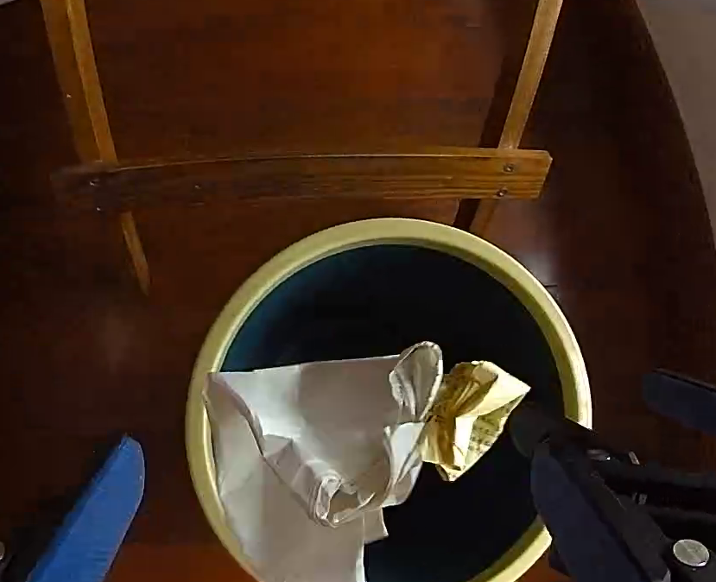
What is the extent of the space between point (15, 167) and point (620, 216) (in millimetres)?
777

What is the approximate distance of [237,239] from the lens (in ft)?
1.828

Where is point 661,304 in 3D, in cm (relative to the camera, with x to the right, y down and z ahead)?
(40.0, 1.6, 61.9)

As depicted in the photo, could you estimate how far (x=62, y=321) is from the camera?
1.718ft

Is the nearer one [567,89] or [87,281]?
[87,281]

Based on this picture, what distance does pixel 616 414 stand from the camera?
593 millimetres

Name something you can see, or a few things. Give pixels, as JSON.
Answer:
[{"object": "white paper", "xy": [315, 454]}]

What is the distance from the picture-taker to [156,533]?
0.470 meters

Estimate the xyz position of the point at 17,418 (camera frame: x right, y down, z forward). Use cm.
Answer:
(-38.4, 14.3, 49.9)

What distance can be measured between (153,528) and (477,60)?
67.2cm

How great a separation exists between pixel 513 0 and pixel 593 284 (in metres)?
0.420

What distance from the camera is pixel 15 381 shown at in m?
0.506

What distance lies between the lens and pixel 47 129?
1.826 feet

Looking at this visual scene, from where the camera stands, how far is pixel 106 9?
23.09 inches

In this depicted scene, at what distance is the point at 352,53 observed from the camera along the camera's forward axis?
2.020 feet

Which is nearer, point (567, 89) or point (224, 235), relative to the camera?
point (224, 235)

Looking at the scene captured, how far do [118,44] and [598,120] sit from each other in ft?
2.141
